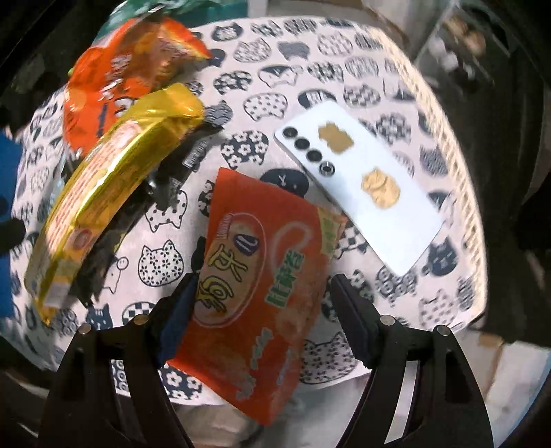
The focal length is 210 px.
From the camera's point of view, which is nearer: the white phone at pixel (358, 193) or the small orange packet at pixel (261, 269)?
The small orange packet
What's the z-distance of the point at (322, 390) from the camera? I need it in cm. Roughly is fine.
12 cm
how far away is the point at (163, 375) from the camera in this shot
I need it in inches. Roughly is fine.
4 in
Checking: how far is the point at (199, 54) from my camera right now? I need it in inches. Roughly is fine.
6 in
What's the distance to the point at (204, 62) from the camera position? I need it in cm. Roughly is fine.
19 cm
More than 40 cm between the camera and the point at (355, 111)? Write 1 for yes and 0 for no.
0
